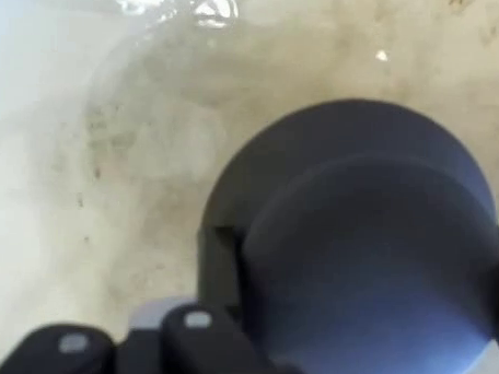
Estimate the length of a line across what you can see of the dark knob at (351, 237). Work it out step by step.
True size ~ 6.4 cm
Edges: (240, 150), (487, 345)
Size in pixels = sqrt((487 - 240)**2 + (345 - 150)**2) = 315 px
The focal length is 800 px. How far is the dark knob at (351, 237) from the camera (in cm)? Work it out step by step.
Distance = focal length * true size / size in pixels = 800 * 6.4 / 315 = 16.3 cm
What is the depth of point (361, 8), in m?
0.244
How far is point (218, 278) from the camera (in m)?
0.143
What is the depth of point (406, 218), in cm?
15.3
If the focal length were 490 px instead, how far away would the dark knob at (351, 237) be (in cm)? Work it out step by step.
Distance = focal length * true size / size in pixels = 490 * 6.4 / 315 = 10.0 cm
